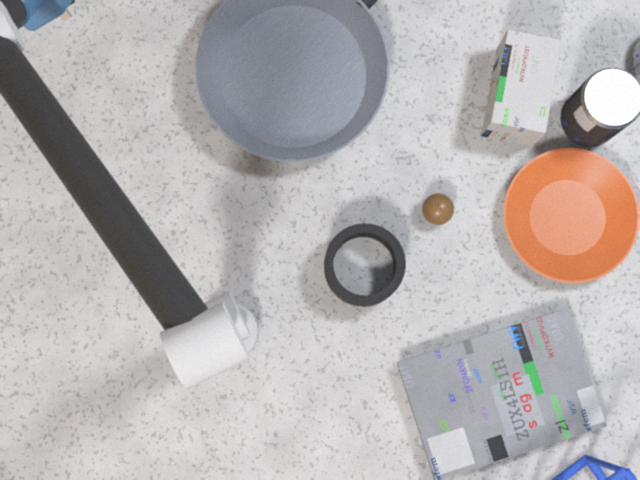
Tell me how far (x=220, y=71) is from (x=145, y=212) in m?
0.203

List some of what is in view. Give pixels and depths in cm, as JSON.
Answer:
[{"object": "box", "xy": [521, 88], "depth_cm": 123.4}, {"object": "ball", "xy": [438, 209], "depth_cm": 125.4}]

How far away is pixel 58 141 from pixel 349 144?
0.452m

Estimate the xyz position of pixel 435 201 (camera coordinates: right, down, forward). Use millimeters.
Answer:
(141, -47, 1257)

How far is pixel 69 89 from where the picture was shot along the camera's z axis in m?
1.309

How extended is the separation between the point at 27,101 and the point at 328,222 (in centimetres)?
44.2

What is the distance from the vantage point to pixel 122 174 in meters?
1.297

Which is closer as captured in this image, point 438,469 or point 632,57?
point 438,469

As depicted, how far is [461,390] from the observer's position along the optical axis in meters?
1.245

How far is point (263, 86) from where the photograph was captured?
51.46 inches

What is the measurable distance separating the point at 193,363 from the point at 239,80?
55.9 centimetres

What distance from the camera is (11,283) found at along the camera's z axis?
1279 millimetres

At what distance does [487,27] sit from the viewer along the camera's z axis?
1.322 m

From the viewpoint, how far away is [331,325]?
1.276 metres

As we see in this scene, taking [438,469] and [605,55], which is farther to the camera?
[605,55]

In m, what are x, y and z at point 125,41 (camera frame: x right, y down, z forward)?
(-0.249, -0.254, 1.317)

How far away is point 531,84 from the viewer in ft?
4.049
